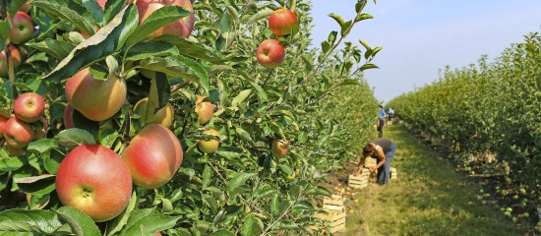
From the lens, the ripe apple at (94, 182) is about 551mm away.
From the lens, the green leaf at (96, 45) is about 542mm away.
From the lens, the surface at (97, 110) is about 560mm away.
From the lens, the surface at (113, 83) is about 554mm away.
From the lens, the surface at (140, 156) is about 584mm away.
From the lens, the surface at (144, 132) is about 597mm away.
